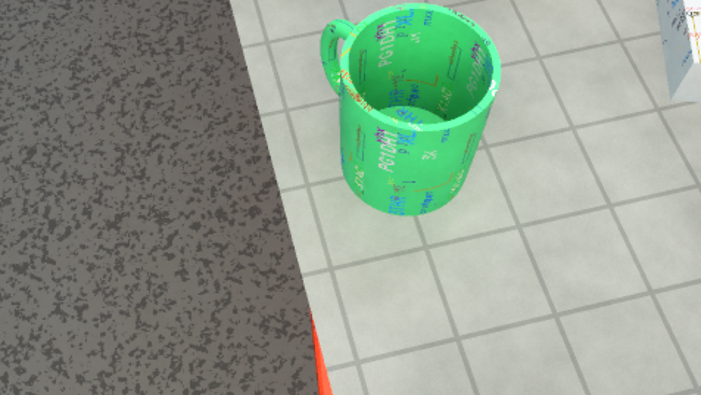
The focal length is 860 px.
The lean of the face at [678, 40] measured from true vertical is 0°.
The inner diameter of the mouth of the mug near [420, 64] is 73mm.
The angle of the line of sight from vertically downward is 29°.
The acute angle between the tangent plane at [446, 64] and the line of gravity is 1°.
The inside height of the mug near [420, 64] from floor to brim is 86mm.
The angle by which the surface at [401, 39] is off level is 89°.
